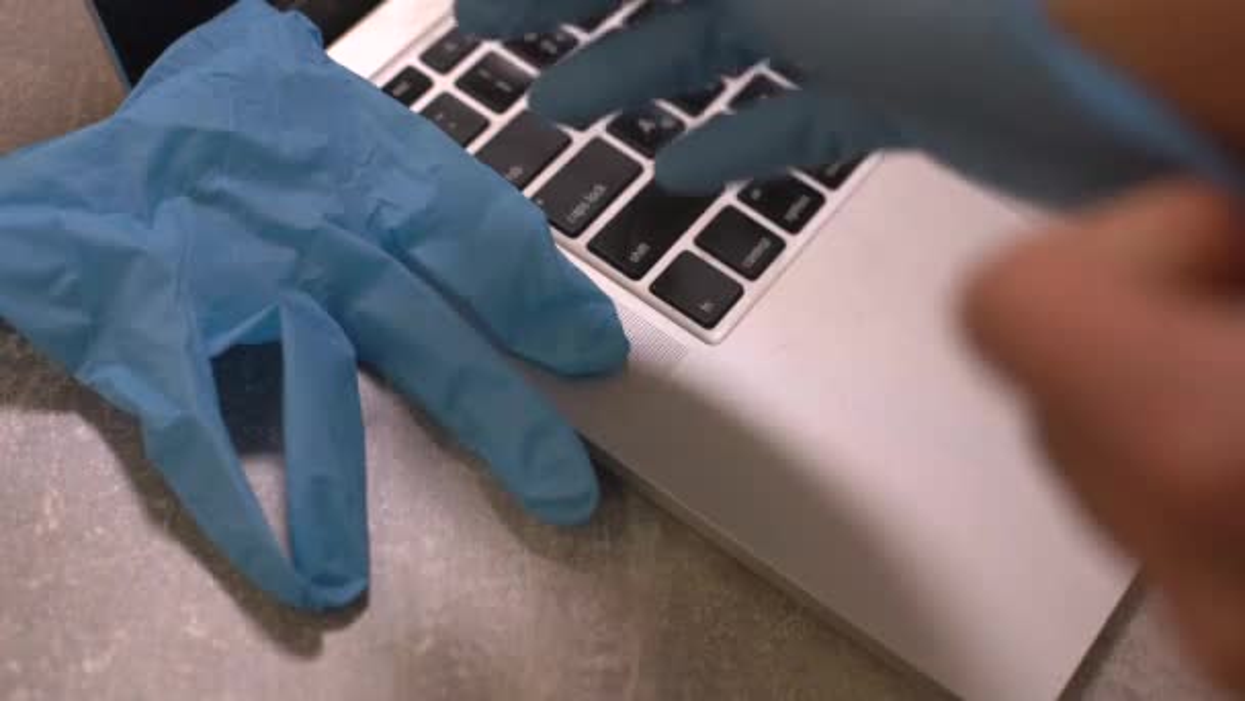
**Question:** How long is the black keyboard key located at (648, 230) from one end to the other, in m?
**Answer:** About 0.038 meters.

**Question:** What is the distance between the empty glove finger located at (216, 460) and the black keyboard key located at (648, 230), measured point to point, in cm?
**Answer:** 14.0 centimeters

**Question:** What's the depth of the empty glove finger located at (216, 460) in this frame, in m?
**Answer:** About 0.467 meters from the camera.

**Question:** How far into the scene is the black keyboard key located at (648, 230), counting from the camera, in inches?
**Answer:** Somewhere near 20.4 inches.

